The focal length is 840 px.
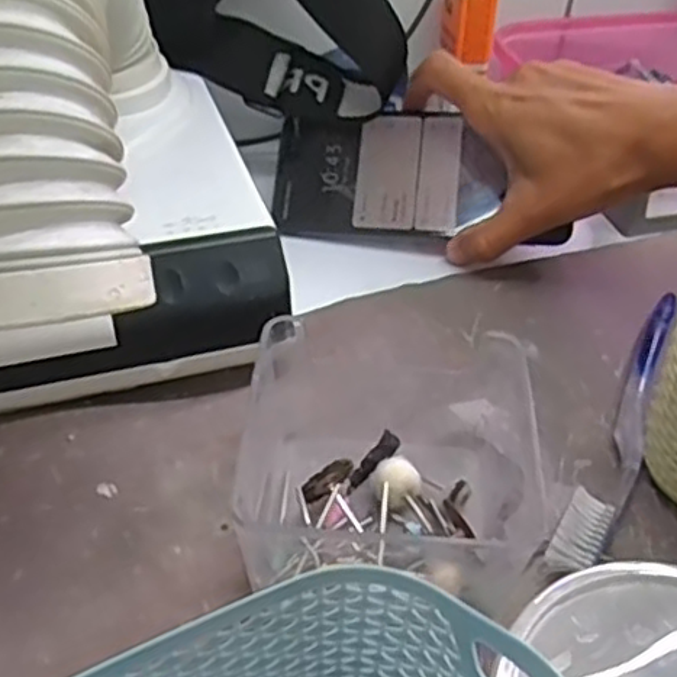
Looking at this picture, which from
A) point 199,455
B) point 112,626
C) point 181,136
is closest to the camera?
point 112,626

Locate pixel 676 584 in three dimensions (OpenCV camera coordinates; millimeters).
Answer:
(106, 77, 256)

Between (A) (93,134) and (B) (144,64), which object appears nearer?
(A) (93,134)

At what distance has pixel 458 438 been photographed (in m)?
0.350

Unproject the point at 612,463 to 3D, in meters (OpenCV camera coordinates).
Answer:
(0.115, 0.052, 0.345)

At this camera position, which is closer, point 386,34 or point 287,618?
point 287,618

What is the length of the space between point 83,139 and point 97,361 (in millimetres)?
119

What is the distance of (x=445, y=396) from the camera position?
368mm

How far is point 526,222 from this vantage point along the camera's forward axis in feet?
1.346

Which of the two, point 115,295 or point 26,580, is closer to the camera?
point 115,295

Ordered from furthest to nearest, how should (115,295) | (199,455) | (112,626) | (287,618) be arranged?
(199,455)
(112,626)
(115,295)
(287,618)

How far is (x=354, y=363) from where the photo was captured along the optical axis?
0.375 m

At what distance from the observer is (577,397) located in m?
0.377

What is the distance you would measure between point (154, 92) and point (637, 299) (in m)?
0.264

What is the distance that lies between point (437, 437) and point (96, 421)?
0.462 feet

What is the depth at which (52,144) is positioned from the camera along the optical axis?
22.9 centimetres

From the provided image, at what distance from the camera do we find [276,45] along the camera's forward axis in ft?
1.536

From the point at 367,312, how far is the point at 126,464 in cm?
14.0

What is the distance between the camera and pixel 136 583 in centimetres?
29.9

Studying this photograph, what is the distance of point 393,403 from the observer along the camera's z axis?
0.362m

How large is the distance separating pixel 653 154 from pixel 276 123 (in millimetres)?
208

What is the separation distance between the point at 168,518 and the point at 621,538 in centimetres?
17.4

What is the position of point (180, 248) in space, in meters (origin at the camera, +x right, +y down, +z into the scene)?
(-0.064, -0.036, 0.342)
